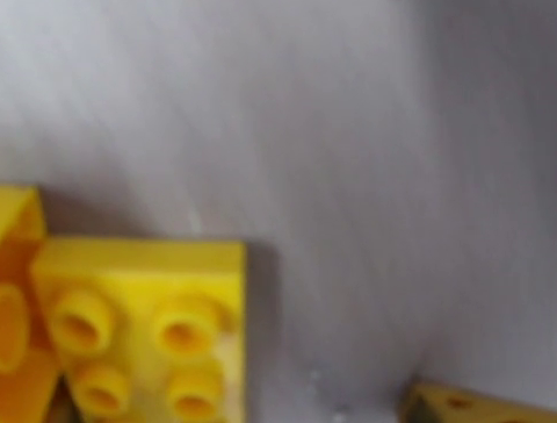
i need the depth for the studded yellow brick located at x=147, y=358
About 7 centimetres.

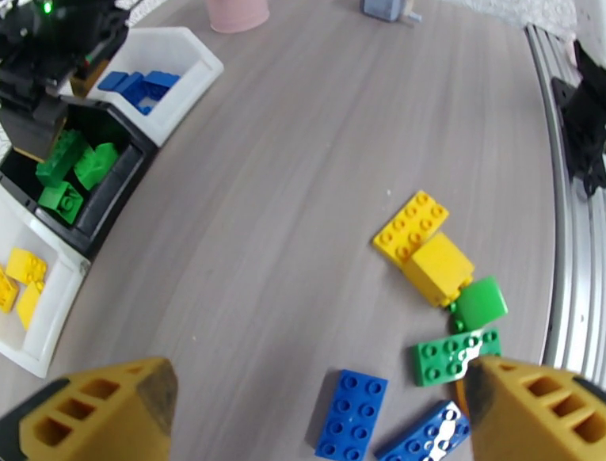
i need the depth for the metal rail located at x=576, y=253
About 24 centimetres.

